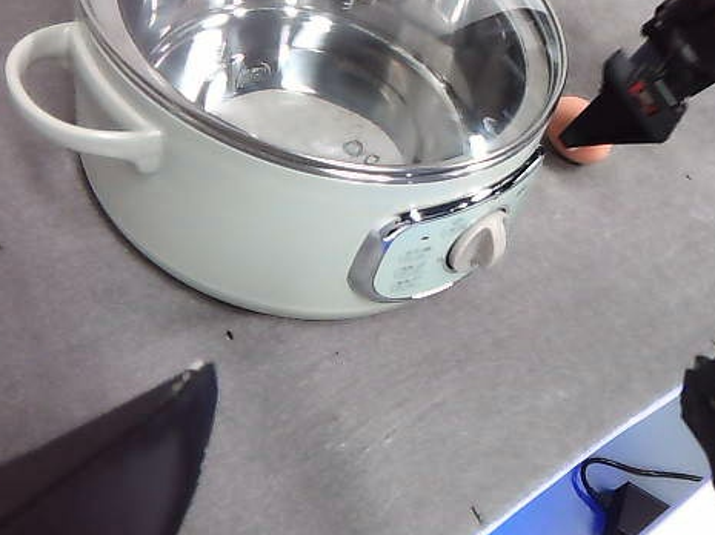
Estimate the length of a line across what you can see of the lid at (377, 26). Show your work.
True size ≈ 23.9 cm
Edge pixels: (89, 26), (558, 26)
Apparent size = 558 - 89 = 469 px
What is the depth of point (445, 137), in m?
0.435
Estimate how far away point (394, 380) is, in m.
0.390
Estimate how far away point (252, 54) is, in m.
0.438
